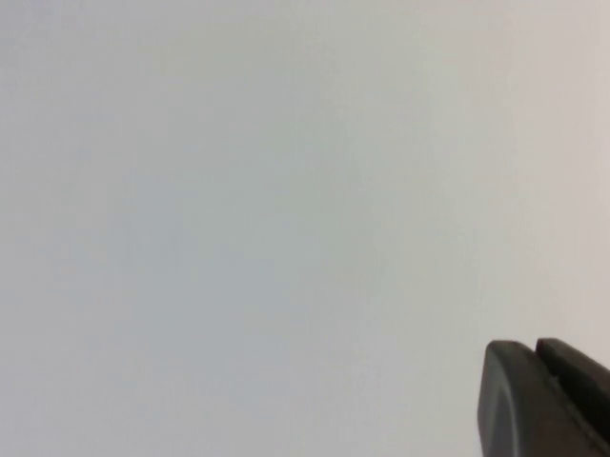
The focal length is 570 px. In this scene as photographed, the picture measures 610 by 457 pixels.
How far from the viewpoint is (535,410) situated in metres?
0.082

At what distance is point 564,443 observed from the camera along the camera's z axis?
0.243 ft

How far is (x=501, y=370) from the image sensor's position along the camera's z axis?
0.099 meters

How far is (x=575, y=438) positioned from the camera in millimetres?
75
